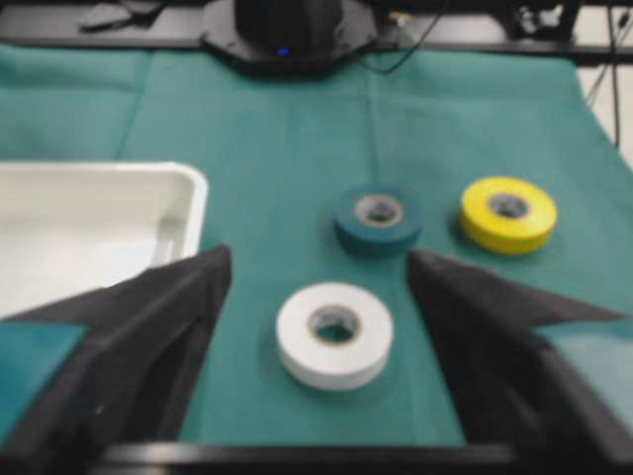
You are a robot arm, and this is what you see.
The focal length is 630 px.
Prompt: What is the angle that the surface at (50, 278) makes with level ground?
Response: about 2°

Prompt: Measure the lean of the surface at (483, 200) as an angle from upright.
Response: about 87°

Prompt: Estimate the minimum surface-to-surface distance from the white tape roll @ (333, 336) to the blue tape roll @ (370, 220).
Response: about 5.0 cm

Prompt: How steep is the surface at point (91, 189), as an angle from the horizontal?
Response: about 75°

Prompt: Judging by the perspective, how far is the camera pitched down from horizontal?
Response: about 43°

